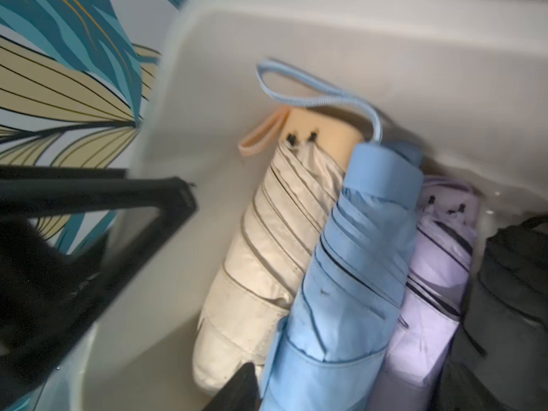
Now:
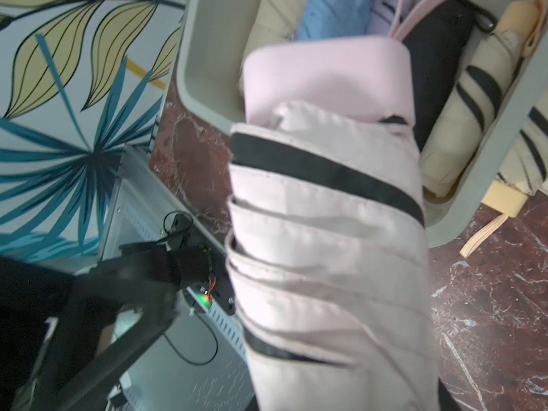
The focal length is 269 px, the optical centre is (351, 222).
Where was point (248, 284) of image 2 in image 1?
moved
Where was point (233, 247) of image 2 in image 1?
moved
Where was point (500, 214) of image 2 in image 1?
out of view
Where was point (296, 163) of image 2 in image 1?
moved
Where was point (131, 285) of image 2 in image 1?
moved
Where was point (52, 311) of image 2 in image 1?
moved
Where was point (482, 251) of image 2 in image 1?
out of view
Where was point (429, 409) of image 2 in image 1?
moved
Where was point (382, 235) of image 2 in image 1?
moved
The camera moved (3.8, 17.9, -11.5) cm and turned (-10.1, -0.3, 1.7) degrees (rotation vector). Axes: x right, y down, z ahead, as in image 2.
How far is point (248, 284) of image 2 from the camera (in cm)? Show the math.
In image 1: it moved, so can't triangulate
Estimated depth ≈ 6.0 cm
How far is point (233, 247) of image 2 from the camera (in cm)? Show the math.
In image 1: it moved, so can't triangulate
Estimated depth ≈ 6.7 cm
